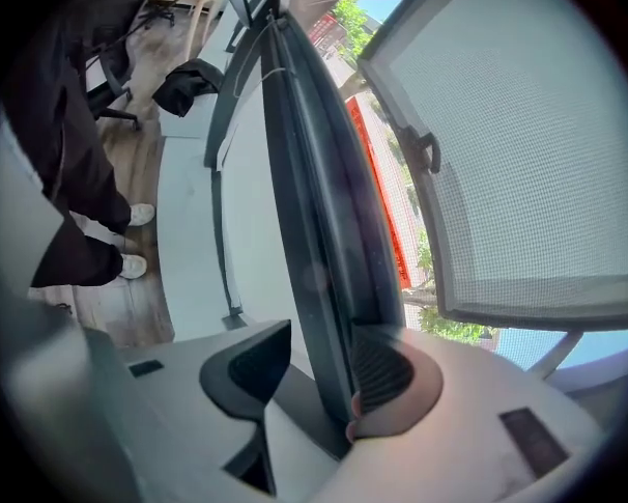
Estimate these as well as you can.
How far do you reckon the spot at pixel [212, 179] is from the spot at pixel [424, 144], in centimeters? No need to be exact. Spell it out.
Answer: one hundred four centimetres
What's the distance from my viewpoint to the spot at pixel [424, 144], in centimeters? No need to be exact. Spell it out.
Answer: twenty-seven centimetres
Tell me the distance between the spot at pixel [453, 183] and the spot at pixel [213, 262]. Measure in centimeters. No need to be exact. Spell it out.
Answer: one hundred one centimetres
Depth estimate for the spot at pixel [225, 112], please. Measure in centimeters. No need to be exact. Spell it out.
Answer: forty-seven centimetres
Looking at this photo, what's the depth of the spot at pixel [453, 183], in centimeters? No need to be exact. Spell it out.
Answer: twenty-five centimetres
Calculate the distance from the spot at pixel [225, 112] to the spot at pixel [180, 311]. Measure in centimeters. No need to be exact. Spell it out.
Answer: ninety-five centimetres
